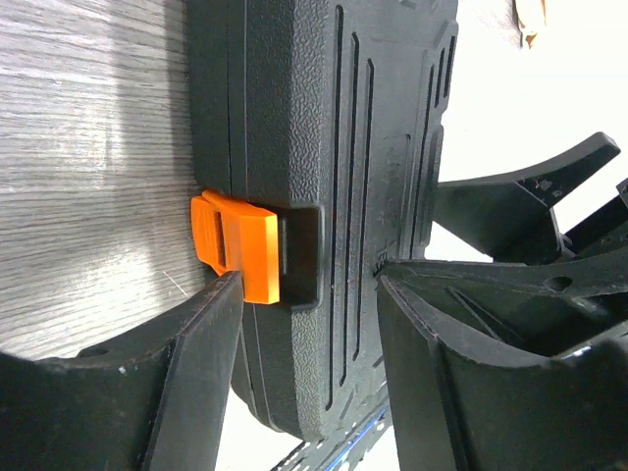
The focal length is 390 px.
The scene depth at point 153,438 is 0.069 meters.
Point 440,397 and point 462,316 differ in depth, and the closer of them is point 440,397.
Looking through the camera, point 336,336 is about 0.176 meters away.
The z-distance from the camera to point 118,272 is 0.156 meters.
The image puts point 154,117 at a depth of 0.152 meters.
